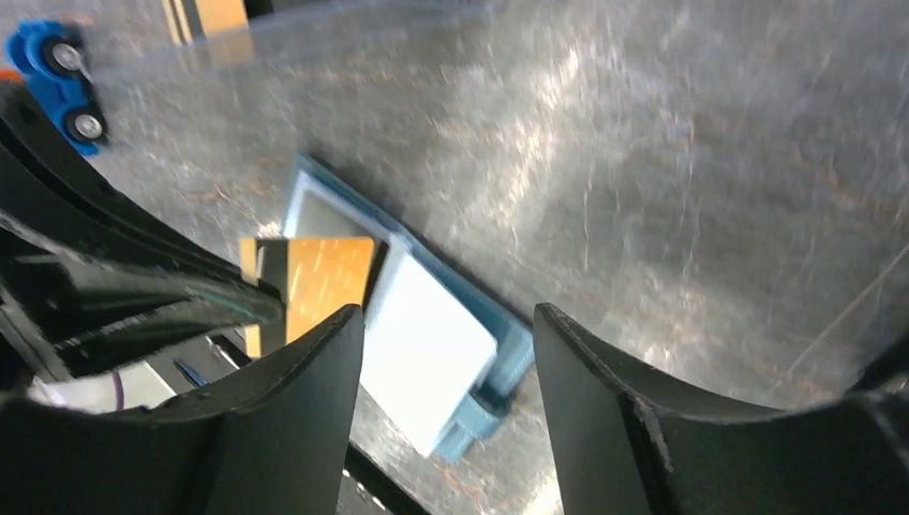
In gripper-forward terms, how far away is the blue-and-orange toy car at pixel 42,45 from the tips? Measure in millimetres. Leave out the unit.
240

What lateral correction lines the TCP up with the blue-and-orange toy car at pixel 42,45? Measure in millimetres.
left: 288

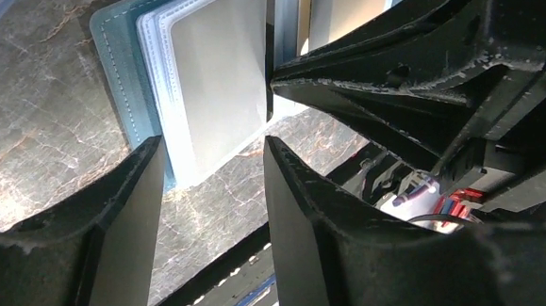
In gripper-forward terms, how far away is the card holder at pixel 186,38 from the tips? Measure in millimetres. Leave out the unit.
29

What lateral correction lines the TCP up with the card holder at pixel 186,38? Measure in millimetres.
left: 10

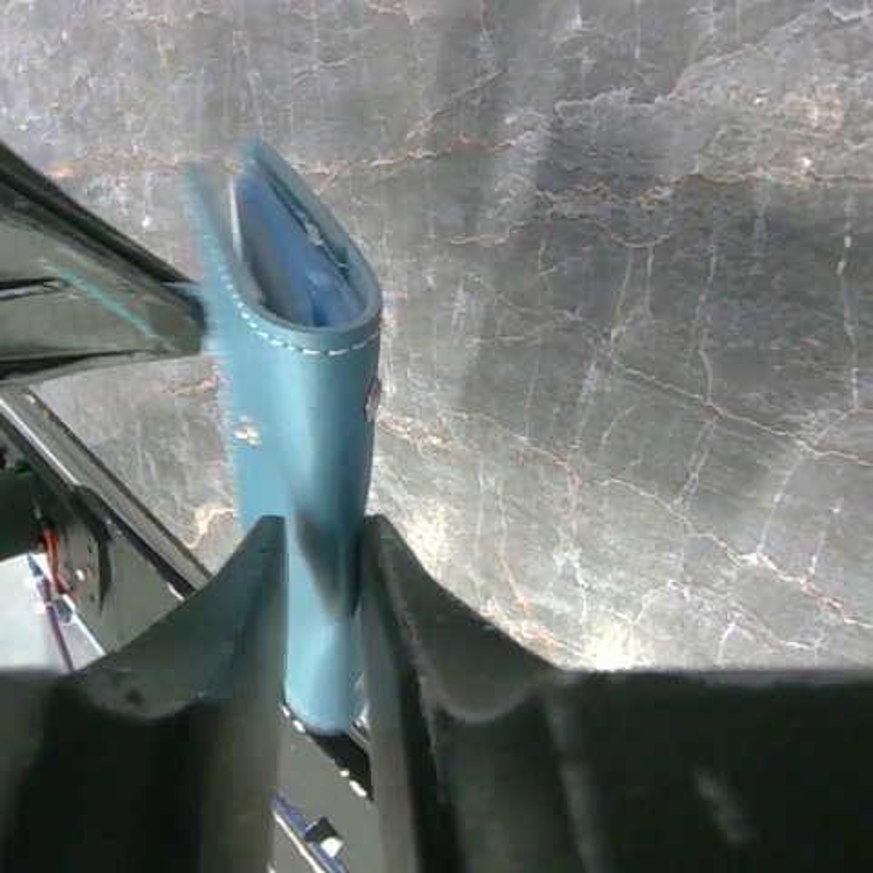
In gripper-forward terms, how far away is the card holder at pixel 288,295 from the tips? Measure in millimetres. Leave out the unit.
15

What lateral correction lines the TCP up with the card holder at pixel 288,295? Measure in millimetres.
left: 6

